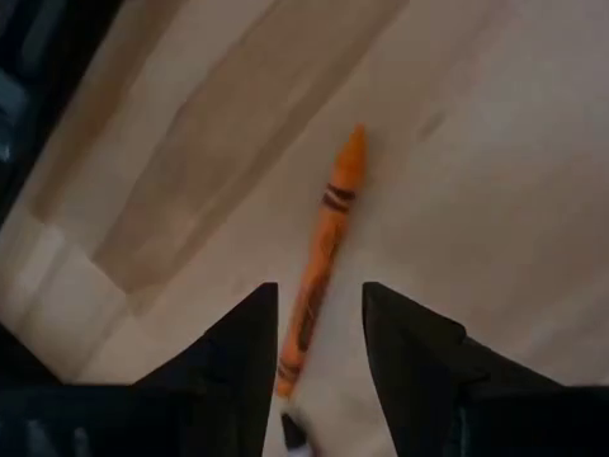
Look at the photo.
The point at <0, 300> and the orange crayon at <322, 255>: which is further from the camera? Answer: The point at <0, 300>.
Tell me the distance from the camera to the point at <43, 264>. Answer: 15.4 cm.
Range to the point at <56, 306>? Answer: 15.8 cm.
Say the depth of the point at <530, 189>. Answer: 11.0 cm.
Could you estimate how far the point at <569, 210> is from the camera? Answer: 10.9 cm.
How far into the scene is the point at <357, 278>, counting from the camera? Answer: 12.8 cm.
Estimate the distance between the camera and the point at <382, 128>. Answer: 11.4 cm.
